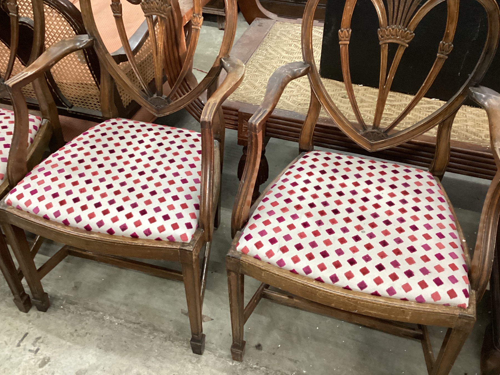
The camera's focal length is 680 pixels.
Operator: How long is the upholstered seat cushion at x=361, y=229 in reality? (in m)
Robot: 0.47 meters
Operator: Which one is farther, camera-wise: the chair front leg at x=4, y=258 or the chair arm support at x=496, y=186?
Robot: the chair front leg
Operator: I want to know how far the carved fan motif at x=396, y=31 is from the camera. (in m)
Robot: 1.56 meters
